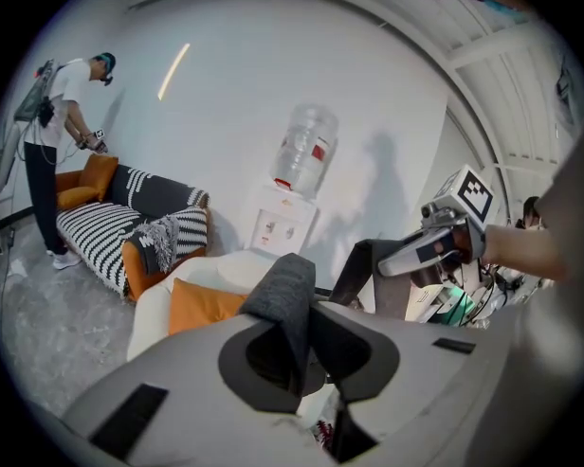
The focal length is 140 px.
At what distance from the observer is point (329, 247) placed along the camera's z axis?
112.2 cm

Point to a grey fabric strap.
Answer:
[285,300]

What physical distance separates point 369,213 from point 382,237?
0.284 metres

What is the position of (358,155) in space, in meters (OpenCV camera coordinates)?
(0.464, -0.543, 0.867)

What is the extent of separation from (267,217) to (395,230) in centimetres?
113.6

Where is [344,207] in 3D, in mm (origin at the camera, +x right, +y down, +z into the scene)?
(387, -189, 1005)

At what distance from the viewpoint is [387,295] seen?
0.160 m

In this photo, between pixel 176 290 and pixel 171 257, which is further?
pixel 171 257

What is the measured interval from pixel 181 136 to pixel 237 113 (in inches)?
16.87

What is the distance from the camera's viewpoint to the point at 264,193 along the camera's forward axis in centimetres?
64.0

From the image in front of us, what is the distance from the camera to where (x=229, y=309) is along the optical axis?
45.7 centimetres

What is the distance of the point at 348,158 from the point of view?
2.864 ft

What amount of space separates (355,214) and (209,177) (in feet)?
3.539

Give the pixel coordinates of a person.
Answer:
[53, 129]

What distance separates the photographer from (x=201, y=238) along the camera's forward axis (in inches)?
30.94

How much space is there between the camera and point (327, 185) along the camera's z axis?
93.6 cm

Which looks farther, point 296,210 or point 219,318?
point 296,210

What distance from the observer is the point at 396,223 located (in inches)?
42.72

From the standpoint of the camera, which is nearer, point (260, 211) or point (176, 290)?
point (176, 290)
